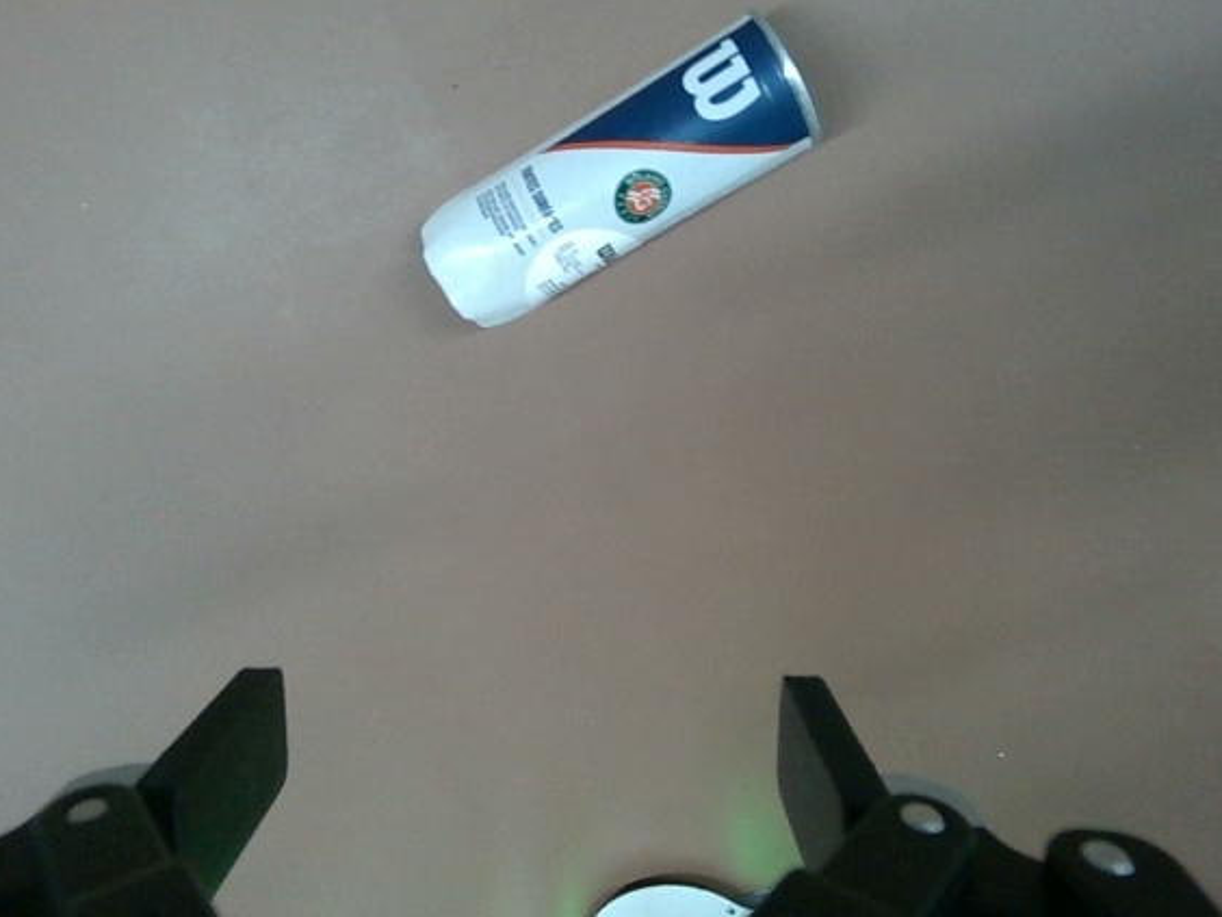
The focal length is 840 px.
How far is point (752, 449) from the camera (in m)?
0.545
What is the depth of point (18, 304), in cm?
54.0
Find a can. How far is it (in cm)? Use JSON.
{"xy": [726, 113], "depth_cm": 40.9}
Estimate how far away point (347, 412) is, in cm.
55.3
